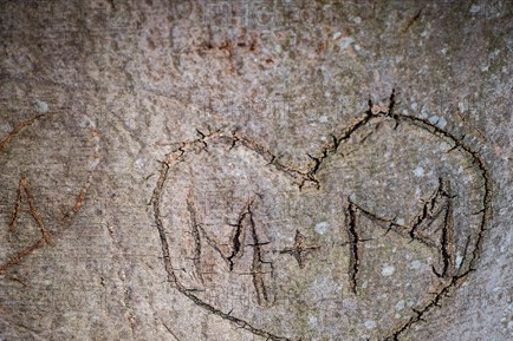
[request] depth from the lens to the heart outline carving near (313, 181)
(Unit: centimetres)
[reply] 55 centimetres
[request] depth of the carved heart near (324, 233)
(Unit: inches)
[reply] 22 inches
